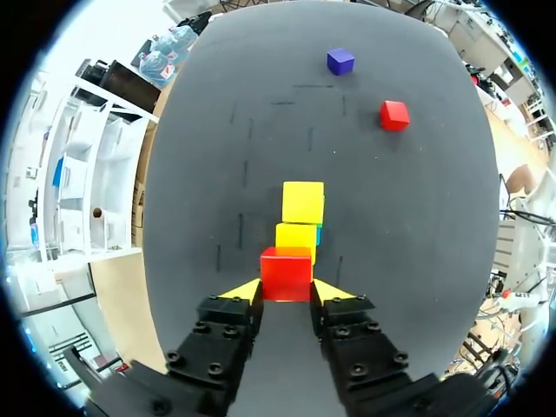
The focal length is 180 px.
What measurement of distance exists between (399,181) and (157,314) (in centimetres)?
49.1

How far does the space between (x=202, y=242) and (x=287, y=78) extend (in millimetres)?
281

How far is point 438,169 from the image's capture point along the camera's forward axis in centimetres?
18.9

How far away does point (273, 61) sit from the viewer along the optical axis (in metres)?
0.233

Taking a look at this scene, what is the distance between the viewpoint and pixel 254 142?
23.4 cm

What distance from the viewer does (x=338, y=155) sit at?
0.706 ft

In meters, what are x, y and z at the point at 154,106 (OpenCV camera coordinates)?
(-1.212, -0.974, 1.138)

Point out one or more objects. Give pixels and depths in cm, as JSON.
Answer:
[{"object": "red cube", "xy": [286, 273], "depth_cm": 10.6}]

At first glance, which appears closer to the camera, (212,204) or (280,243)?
(280,243)

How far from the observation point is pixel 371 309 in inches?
2.49

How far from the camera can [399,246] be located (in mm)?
200

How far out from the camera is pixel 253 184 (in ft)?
0.766

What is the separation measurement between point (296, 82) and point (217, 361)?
30.9 cm

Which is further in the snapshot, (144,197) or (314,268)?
(144,197)

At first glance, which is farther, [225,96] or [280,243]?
[225,96]

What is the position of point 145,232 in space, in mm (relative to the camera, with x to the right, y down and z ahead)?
(-265, 38, 269)

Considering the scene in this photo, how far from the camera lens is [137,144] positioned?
99.5cm

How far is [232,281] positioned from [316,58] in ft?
1.227
